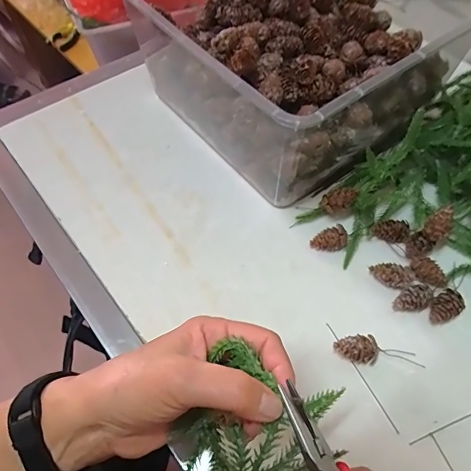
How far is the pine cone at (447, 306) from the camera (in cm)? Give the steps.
Endpoints: (429, 318), (461, 296)
Actual span ≈ 3.6 cm
Span in the image = √((461 - 429)² + (318 - 296)²) = 39 px
Focal length ≈ 420 px
Depth = focal length × actual span / span in the image = 420 × 3.6 / 39 = 38.8 cm
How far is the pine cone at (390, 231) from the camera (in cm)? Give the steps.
Endpoints: (370, 229), (409, 232)
Actual span ≈ 3.9 cm
Span in the image = √((409 - 370)² + (232 - 229)²) = 39 px
Depth = focal length × actual span / span in the image = 420 × 3.9 / 39 = 42.0 cm
